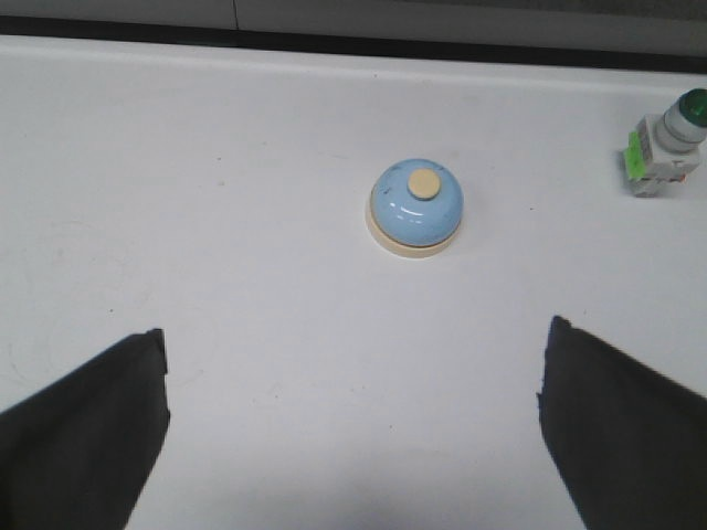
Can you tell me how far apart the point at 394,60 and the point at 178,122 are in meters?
0.166

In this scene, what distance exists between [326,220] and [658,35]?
275mm

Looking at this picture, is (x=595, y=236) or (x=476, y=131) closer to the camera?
(x=595, y=236)

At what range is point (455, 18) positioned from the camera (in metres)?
0.384

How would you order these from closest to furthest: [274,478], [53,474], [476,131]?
[53,474]
[274,478]
[476,131]

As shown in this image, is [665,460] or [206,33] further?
[206,33]

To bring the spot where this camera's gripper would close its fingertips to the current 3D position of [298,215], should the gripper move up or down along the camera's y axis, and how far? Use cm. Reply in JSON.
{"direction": "up", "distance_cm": 5.1}

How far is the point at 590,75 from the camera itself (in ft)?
1.376

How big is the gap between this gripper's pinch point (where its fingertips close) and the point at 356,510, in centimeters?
20.6

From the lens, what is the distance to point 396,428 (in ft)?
1.012

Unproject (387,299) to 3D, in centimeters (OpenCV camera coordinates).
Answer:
(2.0, 3.6, 33.9)

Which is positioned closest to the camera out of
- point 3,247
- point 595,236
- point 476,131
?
point 3,247

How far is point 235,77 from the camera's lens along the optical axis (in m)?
0.396

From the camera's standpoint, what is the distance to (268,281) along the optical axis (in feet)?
1.105

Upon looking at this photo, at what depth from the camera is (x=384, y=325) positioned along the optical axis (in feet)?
1.089

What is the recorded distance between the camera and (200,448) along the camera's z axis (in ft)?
0.972

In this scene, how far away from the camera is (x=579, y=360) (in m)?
0.101

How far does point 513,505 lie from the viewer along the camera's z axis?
0.979 feet

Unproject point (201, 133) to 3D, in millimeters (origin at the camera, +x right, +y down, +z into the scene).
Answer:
(-105, -75, 375)

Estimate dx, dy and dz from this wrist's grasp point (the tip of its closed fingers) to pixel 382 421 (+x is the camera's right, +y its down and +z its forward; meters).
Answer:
(0.017, 0.068, 0.193)

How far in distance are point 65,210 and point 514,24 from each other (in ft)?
1.068

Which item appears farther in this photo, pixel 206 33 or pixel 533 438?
pixel 206 33

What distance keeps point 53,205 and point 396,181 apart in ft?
0.703

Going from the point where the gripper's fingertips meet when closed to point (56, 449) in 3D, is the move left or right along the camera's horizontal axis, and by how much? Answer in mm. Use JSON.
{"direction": "left", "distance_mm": 41}

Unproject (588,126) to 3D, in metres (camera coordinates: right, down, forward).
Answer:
(0.172, -0.085, 0.403)

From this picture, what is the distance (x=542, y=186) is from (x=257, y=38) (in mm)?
234

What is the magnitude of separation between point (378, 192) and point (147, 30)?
0.713 feet
